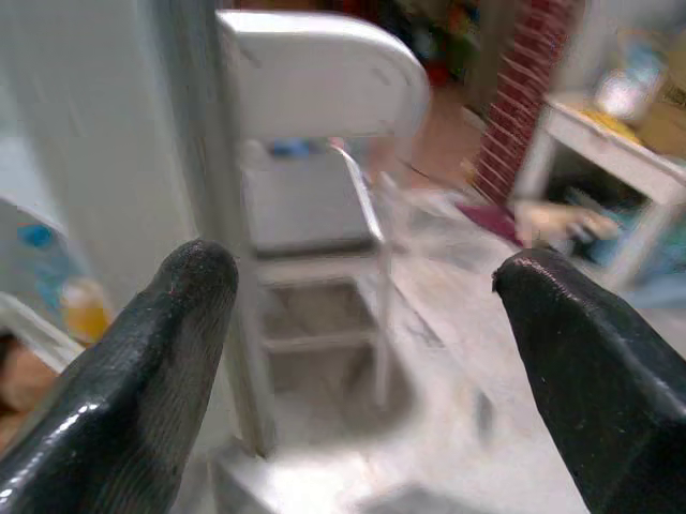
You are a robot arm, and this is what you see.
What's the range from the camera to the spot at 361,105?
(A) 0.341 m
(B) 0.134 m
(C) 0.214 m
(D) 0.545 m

D

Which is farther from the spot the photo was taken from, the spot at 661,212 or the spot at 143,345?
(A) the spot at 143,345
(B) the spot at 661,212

B

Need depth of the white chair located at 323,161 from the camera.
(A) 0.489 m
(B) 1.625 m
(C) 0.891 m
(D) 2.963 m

C

